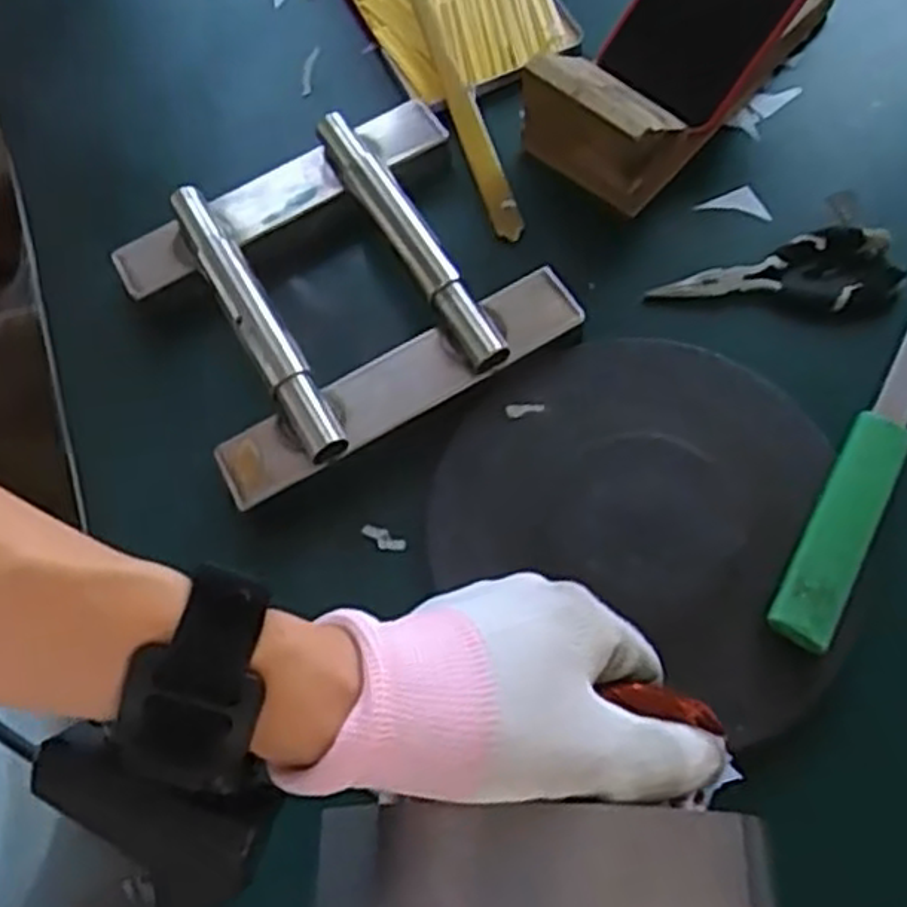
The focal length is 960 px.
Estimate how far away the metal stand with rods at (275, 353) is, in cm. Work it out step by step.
Edge pixels: (220, 475), (565, 285)
True size: about 20.8 cm
Apparent size = sqrt((565 - 220)^2 + (475 - 285)^2) = 394 px
Distance = focal length * true size / apparent size = 960 * 20.8 / 394 = 50.7 cm
